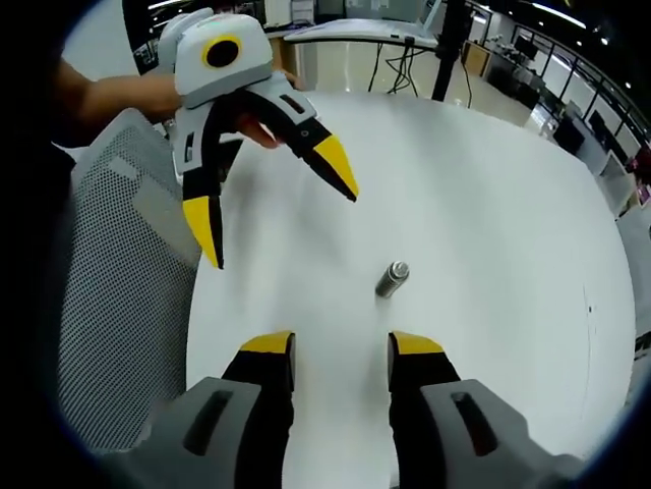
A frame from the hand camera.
closer one? the point at [352, 137] / the point at [479, 217] -> Closer: the point at [479, 217]
Estimate depth: the point at [358, 84]. -> Roughly 2013 millimeters.
Which is nearest the camera out of the point at [303, 396] and the point at [150, 233]? -> Pretty sure it's the point at [303, 396].
Estimate the real-world distance between the point at [230, 85] and the point at [150, 233]. -> It comes to 177 millimeters.
Which is the more faraway one, the point at [230, 85] or the point at [489, 179]? -> The point at [489, 179] is deeper.
I'd like to know the distance between the point at [303, 396] and the point at [358, 84]. -> Just about 2728 millimeters.
